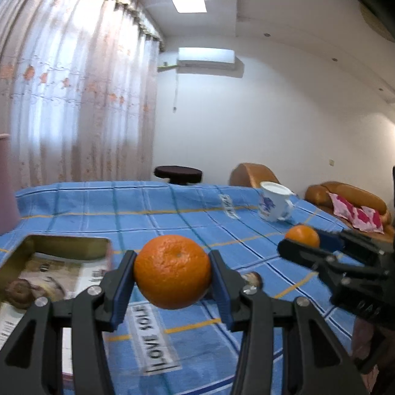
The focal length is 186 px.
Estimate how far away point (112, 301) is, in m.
0.072
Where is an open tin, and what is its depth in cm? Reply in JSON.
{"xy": [35, 274], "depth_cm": 20.7}
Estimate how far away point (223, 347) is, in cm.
14.7
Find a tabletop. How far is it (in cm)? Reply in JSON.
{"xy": [147, 209], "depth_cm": 46.2}
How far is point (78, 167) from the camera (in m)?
1.321
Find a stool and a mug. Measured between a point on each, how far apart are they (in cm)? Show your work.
Stool: pixel (177, 173), depth ~ 213.8 cm
Mug: pixel (274, 204), depth ~ 46.7 cm
Offset in the image plane ~ 44.6 cm
Depth offset = 213.8 - 46.7 = 167.1 cm
Distance = sqrt(offset in the image plane**2 + depth offset**2) = sqrt(44.6**2 + 167.1**2) = 172.9 cm
